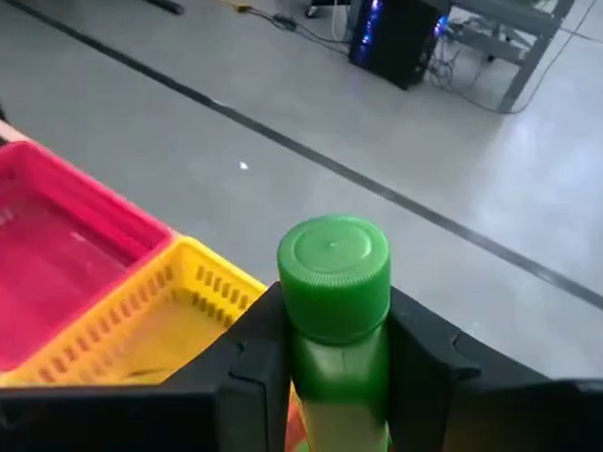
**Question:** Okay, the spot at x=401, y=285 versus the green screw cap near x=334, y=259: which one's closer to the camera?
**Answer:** The green screw cap near x=334, y=259 is nearer the lens.

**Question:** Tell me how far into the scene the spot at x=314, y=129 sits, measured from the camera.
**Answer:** Approximately 210.6 centimetres.

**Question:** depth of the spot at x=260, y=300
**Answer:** 9.1 centimetres from the camera.

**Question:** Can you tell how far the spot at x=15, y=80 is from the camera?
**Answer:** I'd say 199.1 centimetres.

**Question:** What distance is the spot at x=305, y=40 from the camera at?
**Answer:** The spot at x=305, y=40 sits about 289.3 centimetres away.

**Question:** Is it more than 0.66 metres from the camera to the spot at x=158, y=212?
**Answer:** Yes

